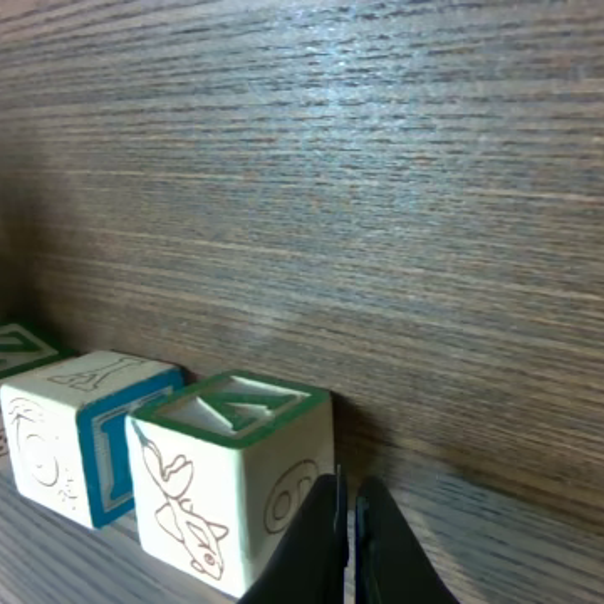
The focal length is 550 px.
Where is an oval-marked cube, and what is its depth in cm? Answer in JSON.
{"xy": [66, 403], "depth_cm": 11.5}
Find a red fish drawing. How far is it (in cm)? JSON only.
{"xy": [197, 534], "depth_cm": 9.8}
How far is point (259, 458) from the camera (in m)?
0.094
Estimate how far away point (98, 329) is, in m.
0.153
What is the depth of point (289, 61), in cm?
10.4
